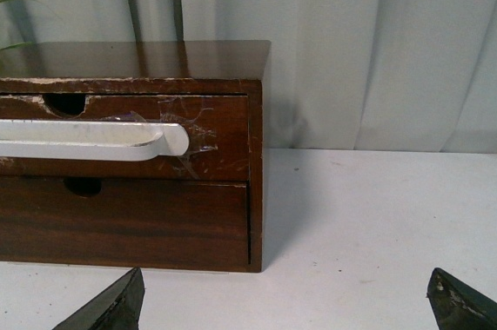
Q1. What's the sideways correction so the jaws line up with the handle at <71, 140>? Give it in cm. Just the number. Positive means right.
A1. -16.9

Q2. How far should the end effector advance along its axis to be level with the handle at <71, 140>? Give it in cm. Just the number.
A2. 21.6

